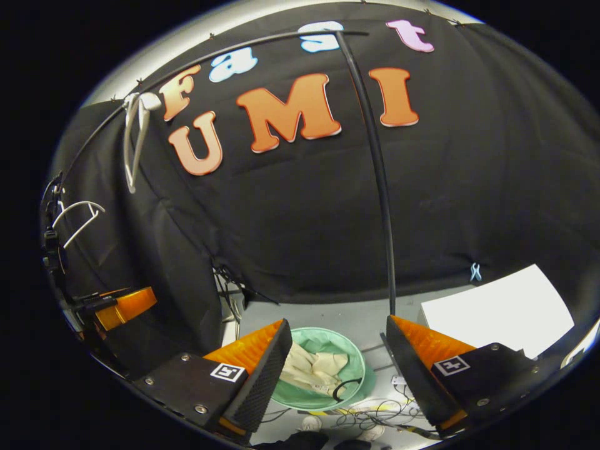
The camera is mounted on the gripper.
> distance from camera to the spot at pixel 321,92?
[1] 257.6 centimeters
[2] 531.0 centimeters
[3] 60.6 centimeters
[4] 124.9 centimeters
3
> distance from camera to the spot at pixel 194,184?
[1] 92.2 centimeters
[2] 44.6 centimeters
1
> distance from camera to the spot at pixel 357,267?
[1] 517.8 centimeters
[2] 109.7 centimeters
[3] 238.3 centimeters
2
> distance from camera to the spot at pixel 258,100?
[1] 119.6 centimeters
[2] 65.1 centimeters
2
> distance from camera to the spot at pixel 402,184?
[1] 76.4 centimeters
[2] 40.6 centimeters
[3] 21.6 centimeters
1
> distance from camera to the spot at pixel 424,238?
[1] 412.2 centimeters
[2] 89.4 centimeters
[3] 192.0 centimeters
2
